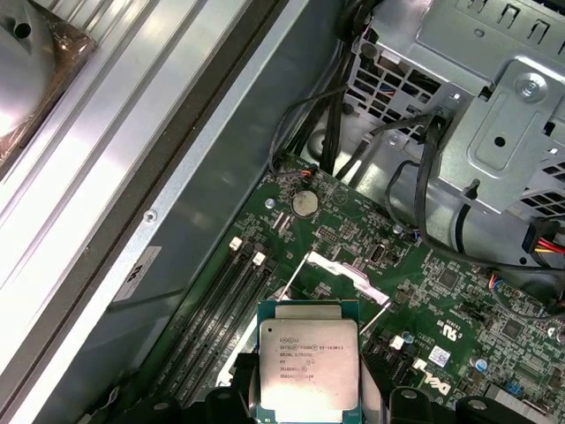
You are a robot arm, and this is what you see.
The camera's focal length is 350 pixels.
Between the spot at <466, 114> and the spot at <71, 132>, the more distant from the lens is the spot at <71, 132>.
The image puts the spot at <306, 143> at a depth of 29.6 cm.
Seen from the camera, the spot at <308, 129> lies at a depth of 29.3 cm.
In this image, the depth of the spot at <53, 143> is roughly 31.3 cm.
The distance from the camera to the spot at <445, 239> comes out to 28.0 cm.
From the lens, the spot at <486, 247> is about 27.8 cm away.
